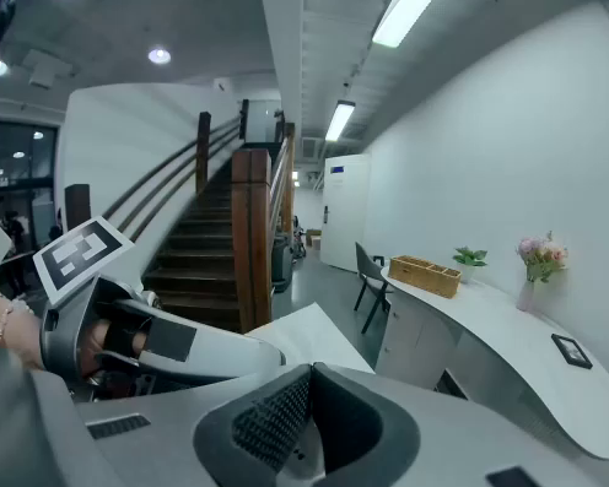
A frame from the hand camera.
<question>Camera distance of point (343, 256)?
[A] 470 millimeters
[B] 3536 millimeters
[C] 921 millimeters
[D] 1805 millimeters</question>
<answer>[B] 3536 millimeters</answer>
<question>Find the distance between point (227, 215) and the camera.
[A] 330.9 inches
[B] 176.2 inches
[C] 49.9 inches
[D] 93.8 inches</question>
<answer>[D] 93.8 inches</answer>
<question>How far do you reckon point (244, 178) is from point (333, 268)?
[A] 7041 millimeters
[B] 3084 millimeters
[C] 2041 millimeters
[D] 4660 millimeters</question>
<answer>[B] 3084 millimeters</answer>
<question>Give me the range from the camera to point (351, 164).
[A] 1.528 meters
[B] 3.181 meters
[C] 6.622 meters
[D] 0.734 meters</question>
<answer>[B] 3.181 meters</answer>
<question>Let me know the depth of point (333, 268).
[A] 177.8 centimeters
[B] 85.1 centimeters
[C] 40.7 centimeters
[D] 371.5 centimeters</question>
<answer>[D] 371.5 centimeters</answer>
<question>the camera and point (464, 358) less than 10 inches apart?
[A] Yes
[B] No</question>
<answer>[B] No</answer>
